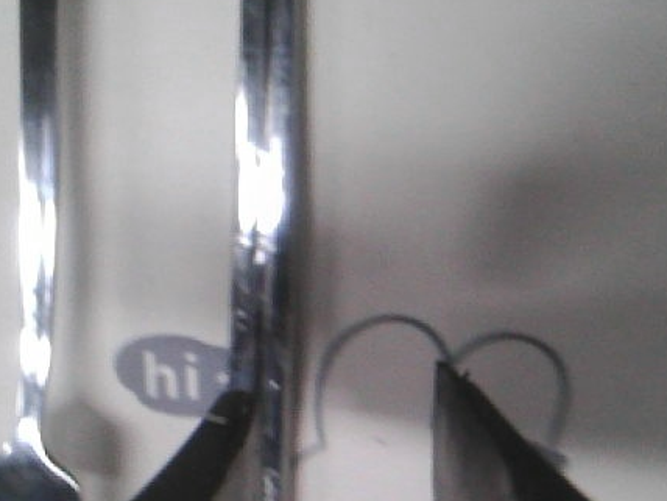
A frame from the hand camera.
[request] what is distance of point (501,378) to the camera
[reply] The camera is 5.7 inches from point (501,378).
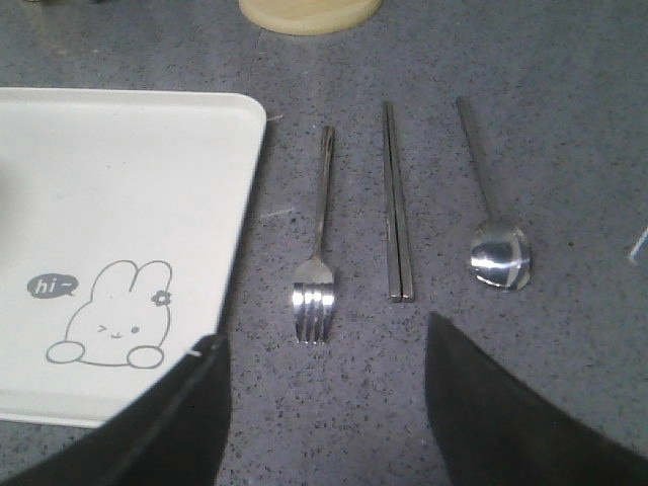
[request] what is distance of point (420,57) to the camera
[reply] The camera is 17.7 inches from point (420,57).
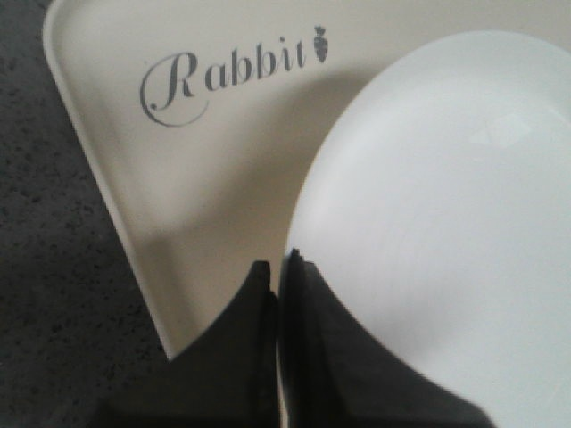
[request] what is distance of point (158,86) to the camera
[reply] The camera is 7.5 inches from point (158,86).
